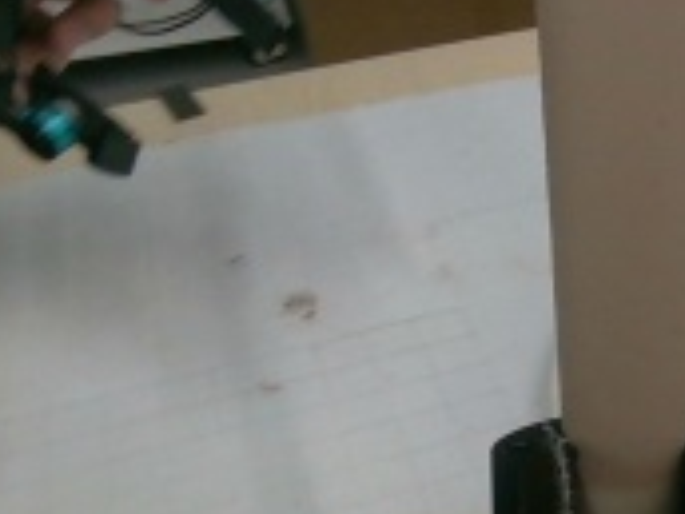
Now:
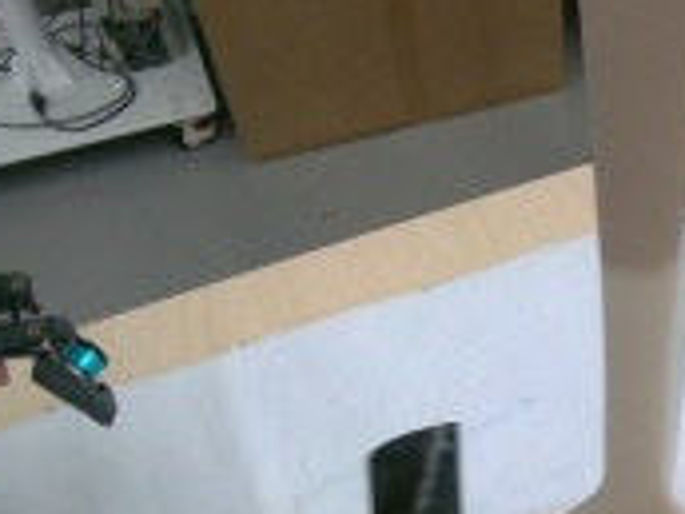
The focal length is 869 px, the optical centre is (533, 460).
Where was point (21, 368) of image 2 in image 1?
[140, 107]
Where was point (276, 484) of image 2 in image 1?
[411, 211]
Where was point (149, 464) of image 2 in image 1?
[275, 188]
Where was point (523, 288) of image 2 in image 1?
hidden
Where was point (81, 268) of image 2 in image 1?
hidden
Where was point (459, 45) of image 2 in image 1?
out of view
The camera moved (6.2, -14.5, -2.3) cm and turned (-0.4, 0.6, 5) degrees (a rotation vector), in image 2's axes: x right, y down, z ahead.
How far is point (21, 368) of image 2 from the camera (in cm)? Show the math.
Match in image 1: (140, 107)
Lens distortion: small
With the camera's turn undone = (140, 107) rotated by (0.4, -0.6, -5) degrees = (98, 134)
Disparity in y = 134 − 368 = -234 px
Pixels from centre = 134 − 460 = -326 px
Depth = (focal length × move down − pixels from centre × move ahead) / disparity = (869 × (-14.5) − (-326) × (-2.3)) / (-234) = (-12600.5 − 749.8) / (-234) = -13350.3 / (-234) = 57.1 cm
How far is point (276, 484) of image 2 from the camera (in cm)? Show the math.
Match in image 1: (411, 211)
Lens distortion: small
With the camera's turn undone = (411, 211) rotated by (0.4, -0.6, -5) degrees = (380, 216)
Disparity in y = 216 − 484 = -268 px
Pixels from centre = 216 − 460 = -244 px
Depth = (focal length × move down − pixels from centre × move ahead) / disparity = (869 × (-14.5) − (-244) × (-2.3)) / (-268) = (-12600.5 − 561.2) / (-268) = -13161.7 / (-268) = 49.1 cm
